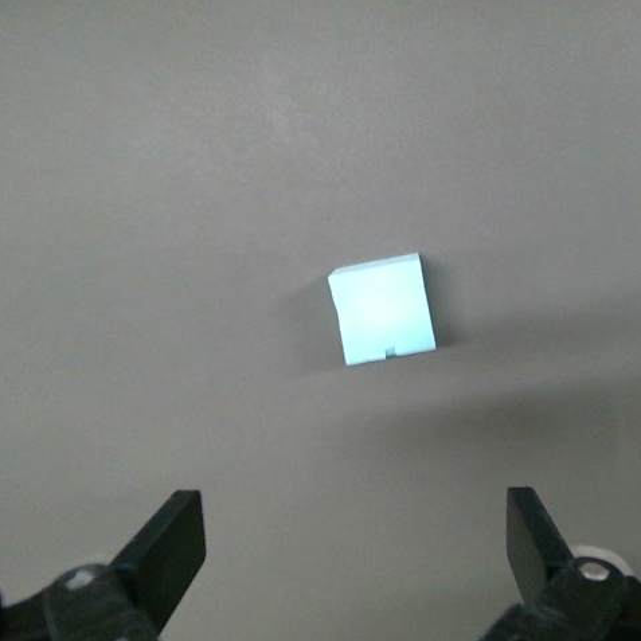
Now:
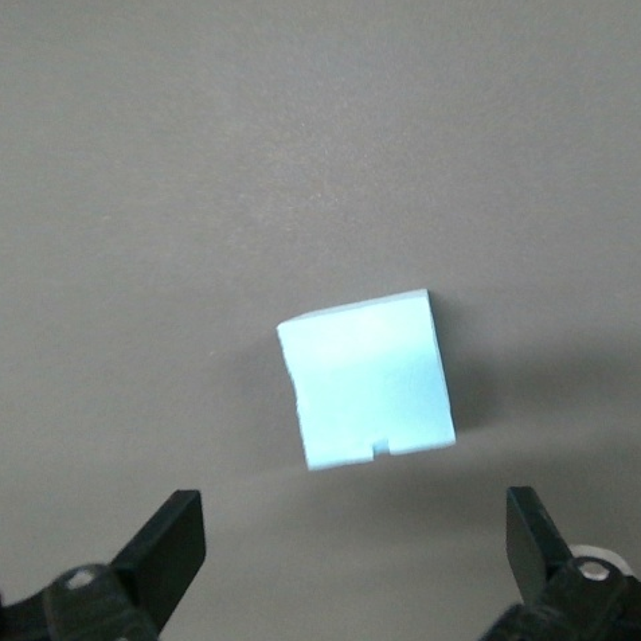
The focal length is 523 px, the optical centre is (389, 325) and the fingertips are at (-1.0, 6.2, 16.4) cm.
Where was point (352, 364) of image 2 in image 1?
[373, 301]
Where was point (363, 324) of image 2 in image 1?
[381, 277]
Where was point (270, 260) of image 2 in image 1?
[313, 231]
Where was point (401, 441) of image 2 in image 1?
[402, 348]
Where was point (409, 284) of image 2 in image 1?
[407, 249]
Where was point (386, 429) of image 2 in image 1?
[394, 341]
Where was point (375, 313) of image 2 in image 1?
[385, 269]
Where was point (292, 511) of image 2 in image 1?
[333, 397]
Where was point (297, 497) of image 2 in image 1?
[336, 388]
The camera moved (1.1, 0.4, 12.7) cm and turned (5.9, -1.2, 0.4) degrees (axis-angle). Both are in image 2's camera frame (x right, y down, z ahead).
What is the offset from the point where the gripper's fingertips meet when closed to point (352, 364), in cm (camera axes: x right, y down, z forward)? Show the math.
Same point in image 1: (373, 301)
Lens distortion: small
Corrected for the turn = (373, 301) rotated by (-5.9, 1.2, -0.4) degrees = (384, 355)
Parallax in x = 384 − 352 = 32 px
Pixels from centre = 384 − 389 = -5 px
Depth = (focal length × move right − pixels from centre × move ahead) / parallax = (523 × 1.1 − (-5) × 12.7) / 32 = (575.3 − (-63.5)) / 32 = 638.8 / 32 = 20.0 cm
Right of the camera = (x − centre x) × depth / focal length = (352 − 389) × 20.0 / 523 = -1.4 cm
Down from the camera = (y − centre y) × depth / focal length = (364 − 325) × 20.0 / 523 = 1.5 cm
Offset = (right, down, depth) − fingertips = (-1.4, 1.5, 20.0) − (-1.0, 6.2, 16.4) = (-0.4, -4.7, 3.6) cm
Between the fingers? no
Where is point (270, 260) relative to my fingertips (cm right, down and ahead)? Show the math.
Same point in image 1: (313, 231)
Lens distortion: small
Corrected for the turn = (313, 231) rotated by (-5.9, 1.2, -0.4) degrees = (325, 286)
Parallax in x = 325 − 270 = 55 px
Pixels from centre = 325 − 389 = -64 px
Depth = (focal length × move right − pixels from centre × move ahead) / parallax = (523 × 1.1 − (-64) × 12.7) / 55 = (575.3 − (-812.8)) / 55 = 1388.1 / 55 = 25.2 cm
Right of the camera = (x − centre x) × depth / focal length = (270 − 389) × 25.2 / 523 = -5.7 cm
Down from the camera = (y − centre y) × depth / focal length = (260 − 325) × 25.2 / 523 = -3.1 cm
Offset = (right, down, depth) − fingertips = (-5.7, -3.1, 25.2) − (-1.0, 6.2, 16.4) = (-4.7, -9.3, 8.8) cm
Between the fingers? no
